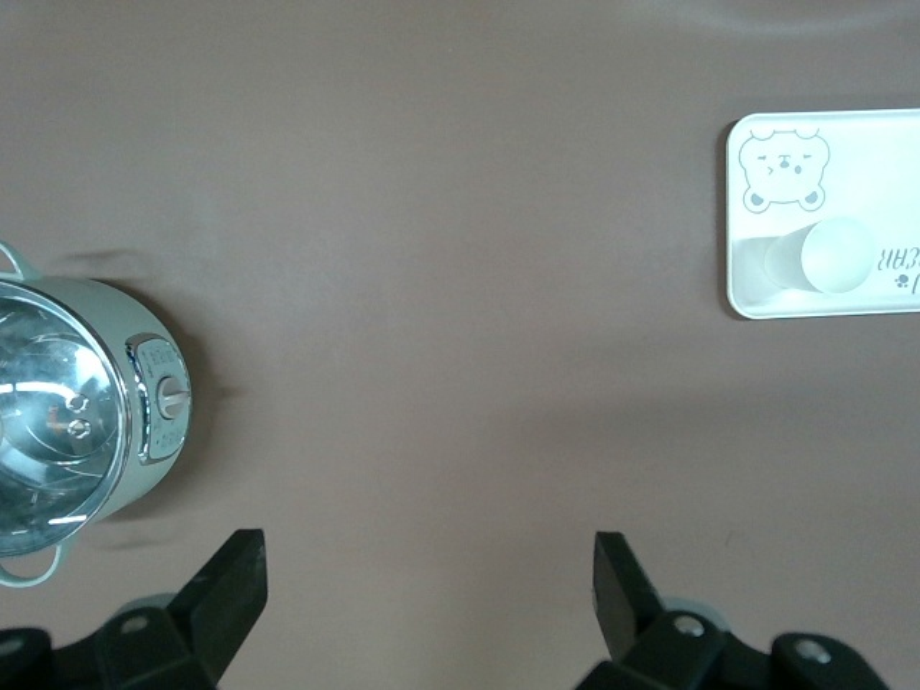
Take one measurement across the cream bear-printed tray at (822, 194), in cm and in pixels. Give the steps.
Real size ≈ 22.2 cm
Opposite edges: (822, 112), (822, 315)
Apparent size = 315 − 112 = 203 px
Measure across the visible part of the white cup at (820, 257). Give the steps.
Real size ≈ 6.7 cm
Opposite edges: (820, 222), (820, 292)
Apparent size = 292 − 222 = 70 px
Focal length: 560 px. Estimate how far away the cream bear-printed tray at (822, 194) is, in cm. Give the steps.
Distance from the camera = focal length × real size ÷ apparent size = 560 × 22.2 ÷ 203 = 61.2 cm
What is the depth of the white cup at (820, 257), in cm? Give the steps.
Distance from the camera = focal length × real size ÷ apparent size = 560 × 6.7 ÷ 70 = 53.6 cm
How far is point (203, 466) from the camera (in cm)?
61.6
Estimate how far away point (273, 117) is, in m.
0.58
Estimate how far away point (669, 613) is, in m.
0.12
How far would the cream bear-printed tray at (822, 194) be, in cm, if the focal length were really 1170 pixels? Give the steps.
Distance from the camera = focal length × real size ÷ apparent size = 1170 × 22.2 ÷ 203 = 128.0 cm
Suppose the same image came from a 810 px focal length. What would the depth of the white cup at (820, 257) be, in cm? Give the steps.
Distance from the camera = focal length × real size ÷ apparent size = 810 × 6.7 ÷ 70 = 77.5 cm
